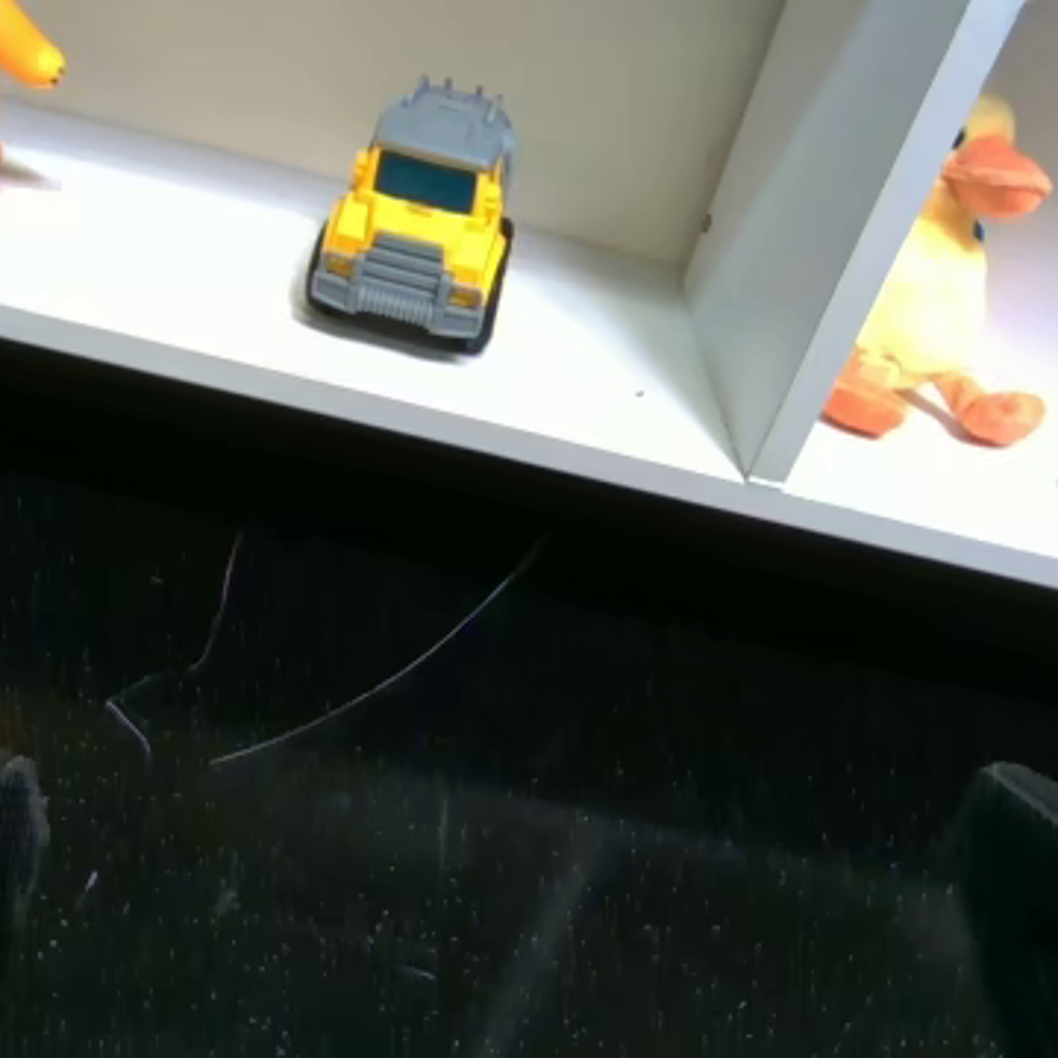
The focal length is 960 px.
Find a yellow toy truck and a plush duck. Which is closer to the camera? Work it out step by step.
Yellow toy truck: at (418, 230), depth ≈ 29.4 cm
Plush duck: at (921, 333), depth ≈ 34.2 cm
Comparison: 29.4 < 34.2
Closer to the camera: yellow toy truck
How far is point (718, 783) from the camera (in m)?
0.32
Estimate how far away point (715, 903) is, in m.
0.28
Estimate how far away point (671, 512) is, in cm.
34.8
